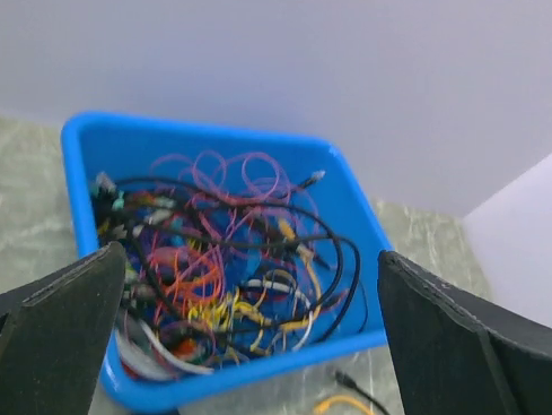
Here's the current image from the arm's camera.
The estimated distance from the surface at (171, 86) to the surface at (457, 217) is 28.3 inches.
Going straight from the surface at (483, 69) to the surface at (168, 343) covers 22.5 inches.
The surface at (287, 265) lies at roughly 22.2 inches from the camera.
